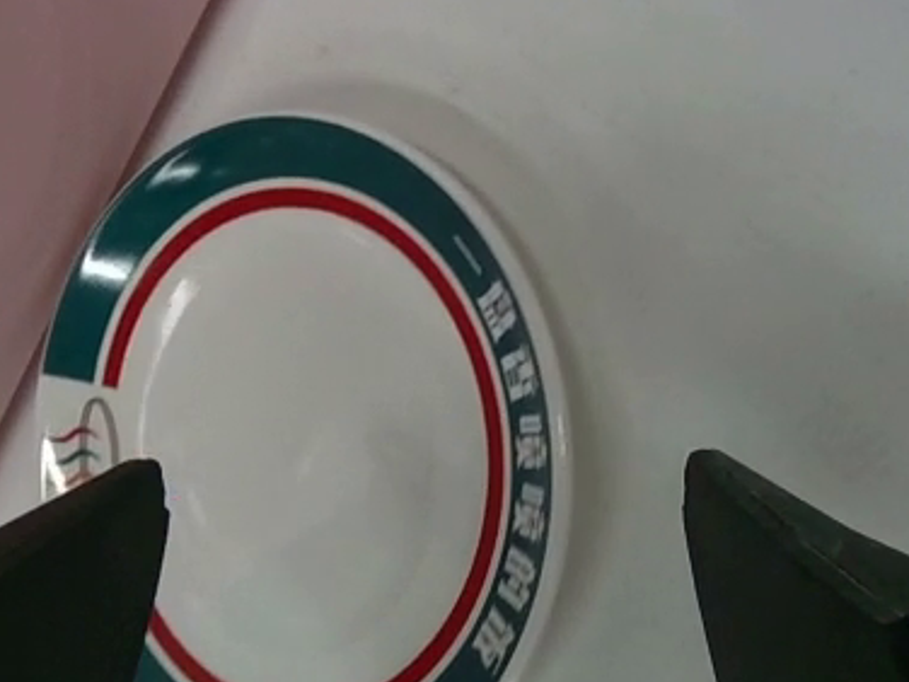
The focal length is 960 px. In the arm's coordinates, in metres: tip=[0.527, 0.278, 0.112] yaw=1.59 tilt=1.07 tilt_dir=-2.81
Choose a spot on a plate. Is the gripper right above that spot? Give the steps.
Plate: at (298, 320)
Spot straight below the gripper: (578, 471)
Offset right in the picture ~ -0.086 m
Offset up in the picture ~ 0.041 m
Picture right, in the arm's axes = (cos(yaw), sin(yaw)) = (cos(1.59), sin(1.59)) = (-0.019, 1.000)
Picture up, in the arm's axes = (-sin(yaw), cos(yaw)) = (-1.000, -0.019)
Move = offset right * picture right + offset up * picture up = -0.086 * (-0.019, 1.000) + 0.041 * (-1.000, -0.019) = (-0.039, -0.087) m
Goal = tip + move = (0.527, 0.278) + (-0.039, -0.087) = (0.488, 0.191) m
Length of the move = sqrt((-0.039)**2 + (-0.087)**2) = 0.095 m
Lined up (within 0.02 m)? 0.095 >= 0.02, so no
